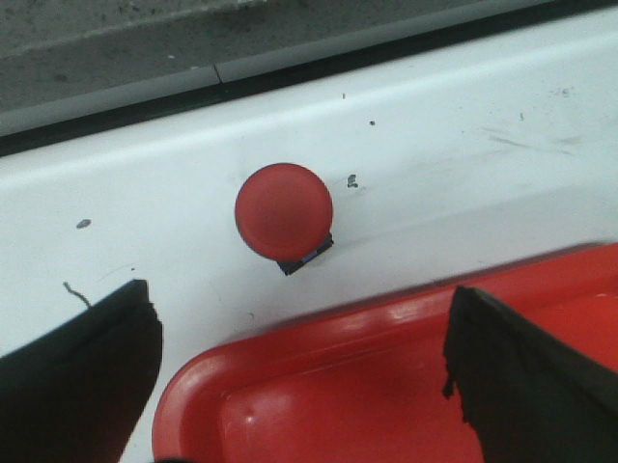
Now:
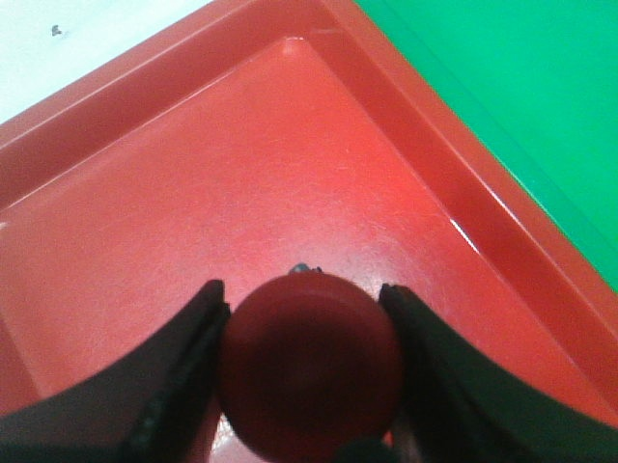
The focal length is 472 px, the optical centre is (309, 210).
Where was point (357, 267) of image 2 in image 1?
out of view
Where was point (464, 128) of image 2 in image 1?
out of view
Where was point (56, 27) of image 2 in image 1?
[354, 179]
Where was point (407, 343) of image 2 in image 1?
on the gripper
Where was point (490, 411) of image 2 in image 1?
on the gripper
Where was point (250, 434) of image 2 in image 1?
on the gripper
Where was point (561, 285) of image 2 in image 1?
out of view
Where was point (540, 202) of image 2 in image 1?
out of view
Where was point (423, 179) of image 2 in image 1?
out of view
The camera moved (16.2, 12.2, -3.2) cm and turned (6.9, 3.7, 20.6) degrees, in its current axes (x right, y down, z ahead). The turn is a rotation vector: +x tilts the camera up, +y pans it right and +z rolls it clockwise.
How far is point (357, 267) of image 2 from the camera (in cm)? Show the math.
Same point in image 1: out of view, so can't triangulate
Depth by eye ≈ 23.9 cm
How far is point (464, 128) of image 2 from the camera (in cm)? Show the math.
Same point in image 1: out of view, so can't triangulate
Depth by eye ≈ 22.9 cm
